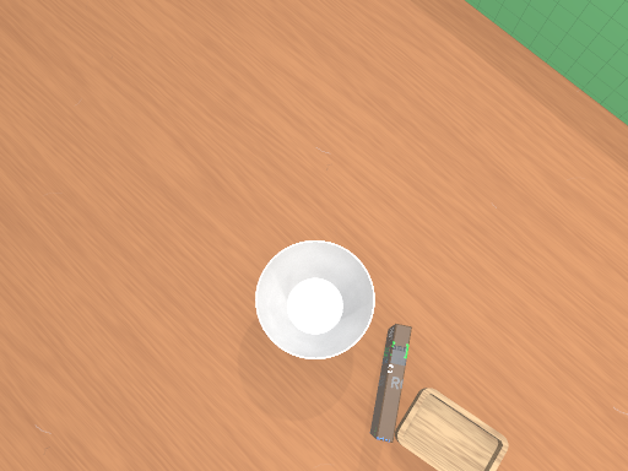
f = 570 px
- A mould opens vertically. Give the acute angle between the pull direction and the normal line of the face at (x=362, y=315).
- about 66°
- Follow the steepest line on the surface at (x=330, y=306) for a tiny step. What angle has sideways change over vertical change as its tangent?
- about 90°
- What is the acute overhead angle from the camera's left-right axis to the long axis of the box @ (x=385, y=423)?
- about 78°
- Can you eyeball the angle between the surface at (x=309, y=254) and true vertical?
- about 25°
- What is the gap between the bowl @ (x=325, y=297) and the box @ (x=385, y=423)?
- about 0.017 m
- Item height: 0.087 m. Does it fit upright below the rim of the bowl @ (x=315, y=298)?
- no
